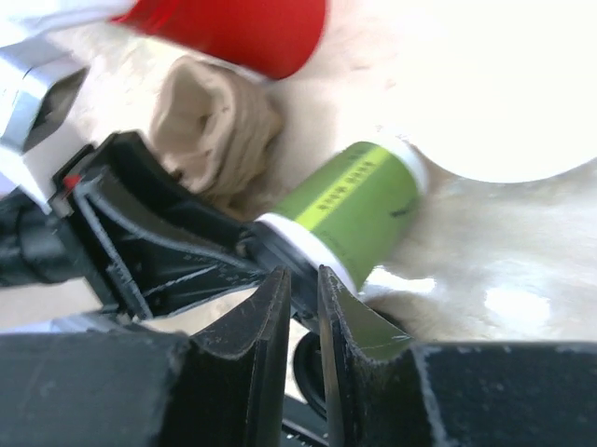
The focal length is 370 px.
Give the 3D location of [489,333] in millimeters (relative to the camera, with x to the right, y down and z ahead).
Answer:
(128, 73, 254)

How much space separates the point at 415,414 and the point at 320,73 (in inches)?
12.97

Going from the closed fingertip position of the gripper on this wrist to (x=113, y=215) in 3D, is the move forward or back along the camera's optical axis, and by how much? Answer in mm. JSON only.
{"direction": "forward", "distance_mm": 35}

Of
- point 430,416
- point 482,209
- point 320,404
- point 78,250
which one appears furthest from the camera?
point 320,404

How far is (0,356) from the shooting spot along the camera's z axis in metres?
0.03

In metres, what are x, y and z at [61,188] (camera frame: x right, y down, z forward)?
(-0.125, -0.021, 0.186)

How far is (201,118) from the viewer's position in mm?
350

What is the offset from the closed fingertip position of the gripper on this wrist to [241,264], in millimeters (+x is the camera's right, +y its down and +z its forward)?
(-38, 4, 75)

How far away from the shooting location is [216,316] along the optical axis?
43.9 centimetres

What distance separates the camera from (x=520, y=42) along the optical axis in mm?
229

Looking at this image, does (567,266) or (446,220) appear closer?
(567,266)

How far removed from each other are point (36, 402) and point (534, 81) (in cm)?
27.7

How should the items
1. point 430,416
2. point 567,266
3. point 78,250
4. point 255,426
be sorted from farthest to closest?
point 567,266 → point 78,250 → point 255,426 → point 430,416

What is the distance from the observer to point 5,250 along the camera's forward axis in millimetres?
204

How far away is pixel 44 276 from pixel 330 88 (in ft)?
0.83

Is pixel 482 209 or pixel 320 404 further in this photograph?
pixel 320 404

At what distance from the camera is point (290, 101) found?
34.4 centimetres

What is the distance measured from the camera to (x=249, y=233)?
21.9cm

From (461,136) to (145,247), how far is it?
175mm

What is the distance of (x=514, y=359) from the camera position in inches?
1.27

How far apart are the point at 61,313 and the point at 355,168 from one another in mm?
372

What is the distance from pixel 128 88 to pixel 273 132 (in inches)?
12.29

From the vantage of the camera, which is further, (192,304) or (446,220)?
(446,220)

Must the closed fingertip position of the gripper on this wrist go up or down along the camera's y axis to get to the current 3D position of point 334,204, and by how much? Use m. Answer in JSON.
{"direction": "up", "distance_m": 0.032}

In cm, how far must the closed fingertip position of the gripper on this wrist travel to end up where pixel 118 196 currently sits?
11.1

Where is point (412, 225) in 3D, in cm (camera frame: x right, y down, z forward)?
(8.2, -0.3, 28.2)

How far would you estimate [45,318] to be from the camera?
1.290 feet
